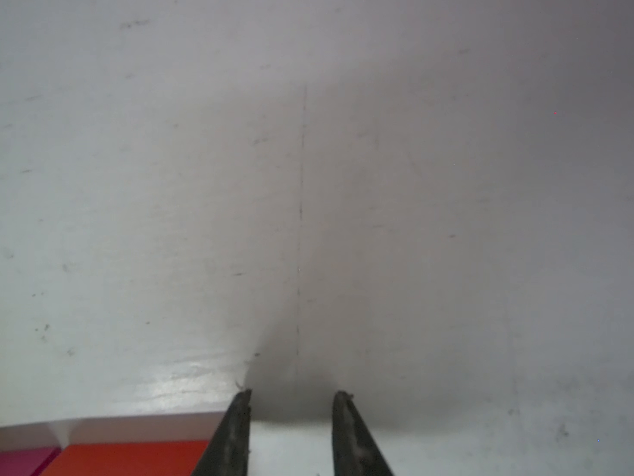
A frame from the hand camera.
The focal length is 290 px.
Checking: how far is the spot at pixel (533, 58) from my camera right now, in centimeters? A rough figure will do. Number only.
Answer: 8
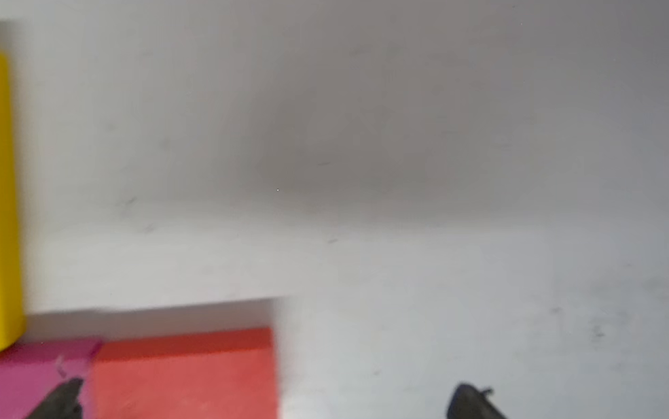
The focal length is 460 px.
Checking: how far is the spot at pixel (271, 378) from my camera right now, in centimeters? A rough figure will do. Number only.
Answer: 15
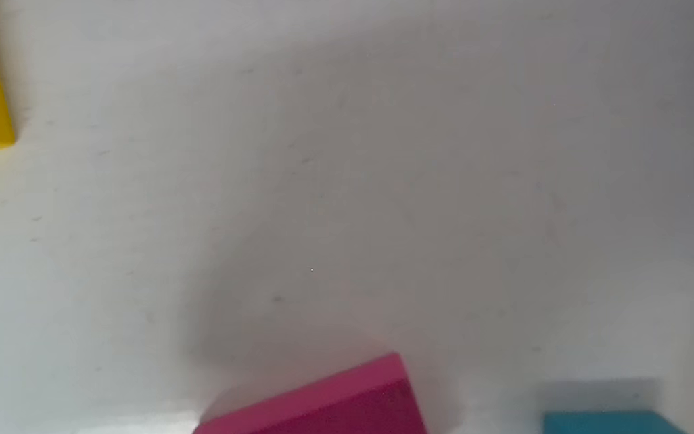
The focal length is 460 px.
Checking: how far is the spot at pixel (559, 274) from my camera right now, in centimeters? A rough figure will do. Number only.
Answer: 13
